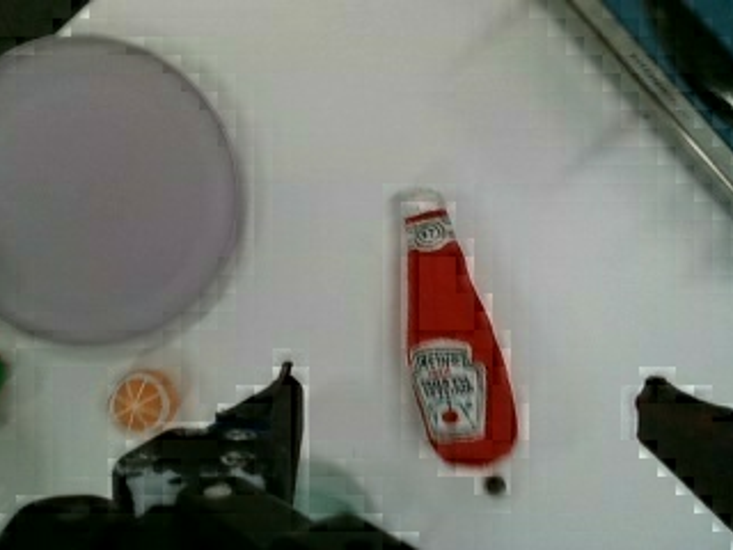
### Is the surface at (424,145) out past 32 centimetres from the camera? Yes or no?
yes

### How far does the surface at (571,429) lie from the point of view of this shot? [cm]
59.7 centimetres

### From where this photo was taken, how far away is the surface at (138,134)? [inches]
21.0 inches

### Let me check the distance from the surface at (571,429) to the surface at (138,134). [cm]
42.2 centimetres

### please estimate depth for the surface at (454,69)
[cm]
57.0 centimetres

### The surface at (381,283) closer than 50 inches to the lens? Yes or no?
yes

